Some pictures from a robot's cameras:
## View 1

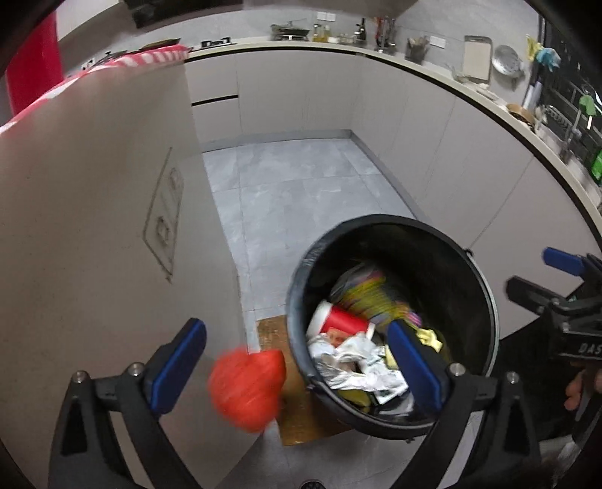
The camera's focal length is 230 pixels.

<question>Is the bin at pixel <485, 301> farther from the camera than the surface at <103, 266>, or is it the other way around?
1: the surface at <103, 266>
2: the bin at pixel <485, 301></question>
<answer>2</answer>
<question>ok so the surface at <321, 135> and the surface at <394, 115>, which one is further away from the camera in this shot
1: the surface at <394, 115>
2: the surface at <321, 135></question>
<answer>2</answer>
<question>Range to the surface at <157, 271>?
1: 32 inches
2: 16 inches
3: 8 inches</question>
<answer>3</answer>
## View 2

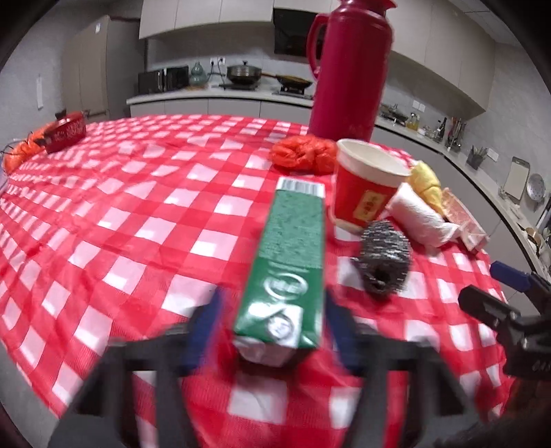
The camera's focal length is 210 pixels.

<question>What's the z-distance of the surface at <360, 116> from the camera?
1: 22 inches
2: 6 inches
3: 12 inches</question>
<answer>3</answer>
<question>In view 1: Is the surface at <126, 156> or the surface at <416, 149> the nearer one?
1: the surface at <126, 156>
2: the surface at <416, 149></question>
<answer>1</answer>
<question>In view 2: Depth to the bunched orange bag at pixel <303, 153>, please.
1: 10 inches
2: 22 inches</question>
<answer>1</answer>
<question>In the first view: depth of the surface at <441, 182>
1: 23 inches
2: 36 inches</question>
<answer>2</answer>
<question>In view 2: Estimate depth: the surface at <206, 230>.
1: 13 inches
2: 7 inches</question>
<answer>2</answer>
